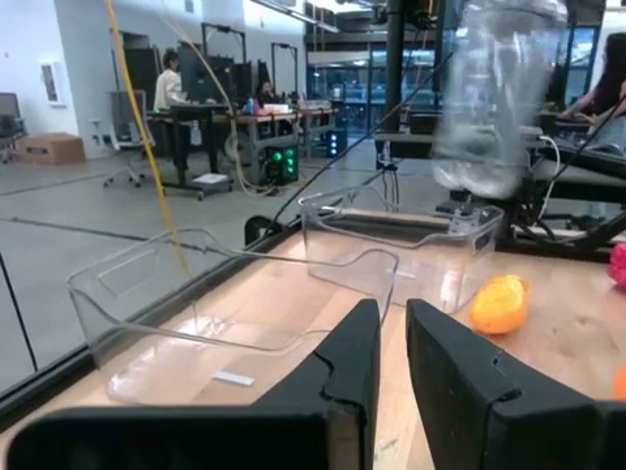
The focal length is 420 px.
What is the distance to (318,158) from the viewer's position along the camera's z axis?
16.836 ft

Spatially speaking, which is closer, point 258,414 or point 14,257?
point 258,414

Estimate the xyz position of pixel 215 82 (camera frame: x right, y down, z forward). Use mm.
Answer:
(-924, -1462, 4173)

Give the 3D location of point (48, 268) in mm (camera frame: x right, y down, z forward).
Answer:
(-1616, 206, 2737)

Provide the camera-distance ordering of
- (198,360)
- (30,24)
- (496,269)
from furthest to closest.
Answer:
(30,24)
(496,269)
(198,360)

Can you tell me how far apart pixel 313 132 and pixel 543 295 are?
184.48 inches

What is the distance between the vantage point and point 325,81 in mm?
5067

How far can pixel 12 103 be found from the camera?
5.25m

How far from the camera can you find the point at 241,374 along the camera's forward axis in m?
0.40

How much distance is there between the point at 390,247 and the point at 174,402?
288 mm

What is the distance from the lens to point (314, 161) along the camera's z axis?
199.45 inches

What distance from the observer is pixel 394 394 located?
36.4cm

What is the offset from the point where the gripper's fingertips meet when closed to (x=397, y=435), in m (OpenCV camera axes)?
(0.045, 0.135, 0.212)

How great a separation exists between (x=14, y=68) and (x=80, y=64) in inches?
28.66

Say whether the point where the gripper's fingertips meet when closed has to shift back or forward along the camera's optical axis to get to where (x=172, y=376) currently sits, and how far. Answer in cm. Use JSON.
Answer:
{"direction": "forward", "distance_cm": 29.1}

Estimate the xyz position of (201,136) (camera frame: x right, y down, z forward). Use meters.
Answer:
(-1.133, -1.011, 4.470)

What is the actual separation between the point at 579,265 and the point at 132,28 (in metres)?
5.56

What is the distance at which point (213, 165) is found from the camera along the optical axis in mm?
4477

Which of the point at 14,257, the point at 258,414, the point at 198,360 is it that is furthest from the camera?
the point at 14,257

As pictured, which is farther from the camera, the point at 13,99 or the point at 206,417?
the point at 13,99

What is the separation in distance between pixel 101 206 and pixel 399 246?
409.0cm

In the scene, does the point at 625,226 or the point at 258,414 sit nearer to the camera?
the point at 258,414

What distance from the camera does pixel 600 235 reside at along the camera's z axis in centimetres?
64.1

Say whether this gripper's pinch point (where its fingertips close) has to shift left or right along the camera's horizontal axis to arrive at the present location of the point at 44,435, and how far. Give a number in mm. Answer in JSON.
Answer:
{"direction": "left", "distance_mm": 43}

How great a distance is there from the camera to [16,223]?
359.3 cm

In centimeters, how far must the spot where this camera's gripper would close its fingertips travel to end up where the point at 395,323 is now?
39.0

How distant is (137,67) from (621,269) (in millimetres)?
4811
